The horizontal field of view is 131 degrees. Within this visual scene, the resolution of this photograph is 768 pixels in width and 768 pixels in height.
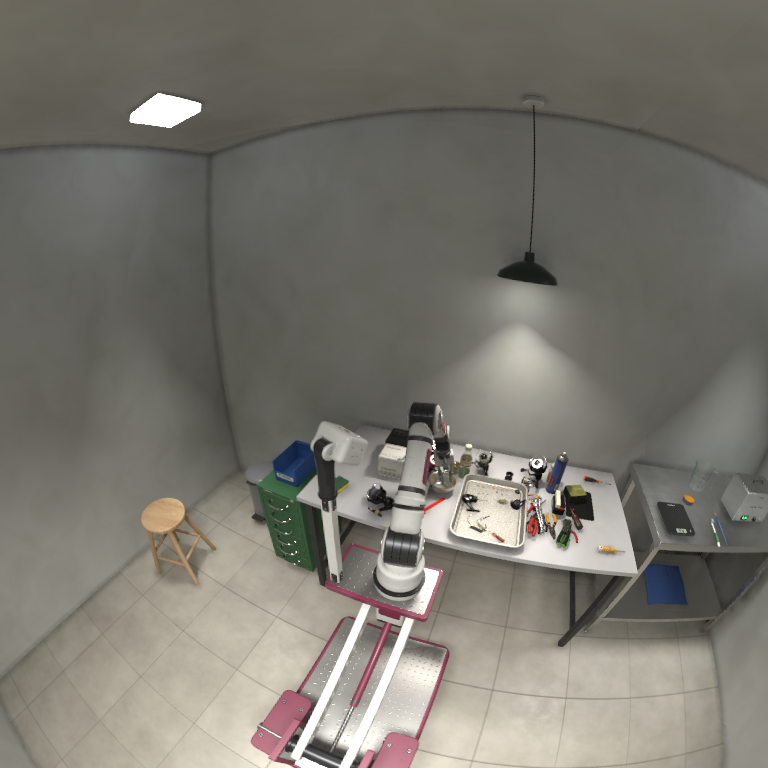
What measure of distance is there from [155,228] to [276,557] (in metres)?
2.165

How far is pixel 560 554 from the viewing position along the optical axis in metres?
1.079

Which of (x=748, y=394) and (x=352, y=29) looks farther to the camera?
(x=748, y=394)

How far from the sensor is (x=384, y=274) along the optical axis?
1.620 metres

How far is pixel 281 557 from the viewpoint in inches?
73.67

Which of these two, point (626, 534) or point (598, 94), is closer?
point (598, 94)

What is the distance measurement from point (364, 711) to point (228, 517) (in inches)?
66.23

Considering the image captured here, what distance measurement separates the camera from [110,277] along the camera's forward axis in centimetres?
133.5

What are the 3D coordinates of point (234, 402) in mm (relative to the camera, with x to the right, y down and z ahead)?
(-1143, 141, 2397)

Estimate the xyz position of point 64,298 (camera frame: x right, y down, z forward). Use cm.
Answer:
(-159.1, -42.6, 109.7)

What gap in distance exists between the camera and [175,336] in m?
1.870

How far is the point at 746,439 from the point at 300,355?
2.789 metres

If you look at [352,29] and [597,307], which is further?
[597,307]

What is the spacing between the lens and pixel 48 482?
108.3 cm

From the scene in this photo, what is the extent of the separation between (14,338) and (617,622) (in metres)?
3.537

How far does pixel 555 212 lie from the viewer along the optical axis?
1214mm

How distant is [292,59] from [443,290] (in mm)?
1204

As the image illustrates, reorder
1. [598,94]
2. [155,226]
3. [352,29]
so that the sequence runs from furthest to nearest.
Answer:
[155,226] > [598,94] > [352,29]

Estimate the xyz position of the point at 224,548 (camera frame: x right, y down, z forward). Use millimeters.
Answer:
(-1062, 1095, 1882)

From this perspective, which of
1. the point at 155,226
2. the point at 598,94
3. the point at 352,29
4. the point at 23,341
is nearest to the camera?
the point at 352,29

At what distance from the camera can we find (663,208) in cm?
98.9

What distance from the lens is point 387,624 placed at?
0.975 meters

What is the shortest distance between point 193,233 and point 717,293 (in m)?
2.999
